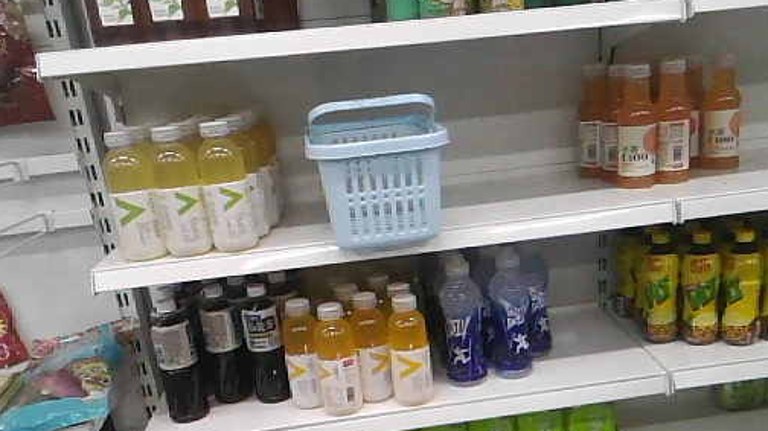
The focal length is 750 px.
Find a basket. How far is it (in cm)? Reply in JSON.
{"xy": [378, 165], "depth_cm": 101.8}
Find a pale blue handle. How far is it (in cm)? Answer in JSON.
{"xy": [413, 98], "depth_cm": 100.9}
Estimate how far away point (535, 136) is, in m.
1.47
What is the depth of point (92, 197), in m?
1.35
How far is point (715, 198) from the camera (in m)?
1.18
